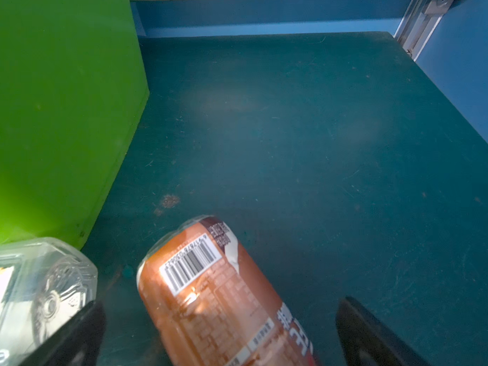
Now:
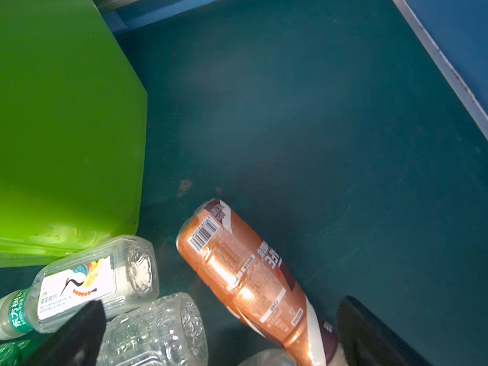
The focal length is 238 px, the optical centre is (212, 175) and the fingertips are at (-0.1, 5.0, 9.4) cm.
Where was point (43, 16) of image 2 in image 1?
out of view
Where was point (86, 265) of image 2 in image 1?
out of view
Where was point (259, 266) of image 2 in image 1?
[281, 344]
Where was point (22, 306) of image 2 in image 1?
out of view
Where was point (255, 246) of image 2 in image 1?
[273, 306]
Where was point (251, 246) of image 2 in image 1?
[267, 304]
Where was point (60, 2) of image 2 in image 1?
out of view
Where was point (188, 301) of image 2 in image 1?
out of view
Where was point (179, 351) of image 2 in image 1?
out of view
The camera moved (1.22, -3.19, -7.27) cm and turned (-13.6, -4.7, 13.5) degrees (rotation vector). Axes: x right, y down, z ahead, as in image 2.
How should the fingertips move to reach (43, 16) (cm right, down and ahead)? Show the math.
Same point in image 1: out of view, so can't triangulate
Estimated depth ≈ 16.3 cm
Right of the camera ≈ -11.7 cm
Down from the camera ≈ -10.2 cm
From the fingertips = (right, down, depth) - fingertips = (-11.7, -10.2, 16.3) - (-0.1, 5.0, 9.4) = (-11.6, -15.2, 6.9) cm
Would closing now pinch that exact spot? no
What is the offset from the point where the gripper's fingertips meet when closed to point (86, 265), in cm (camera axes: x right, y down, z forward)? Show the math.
Same point in image 1: out of view, so can't triangulate
Estimated depth ≈ 20.2 cm
Right of the camera ≈ -10.7 cm
Down from the camera ≈ 7.2 cm
From the fingertips = (right, down, depth) - fingertips = (-10.7, 7.2, 20.2) - (-0.1, 5.0, 9.4) = (-10.6, 2.2, 10.8) cm
Would closing now pinch that exact spot? no
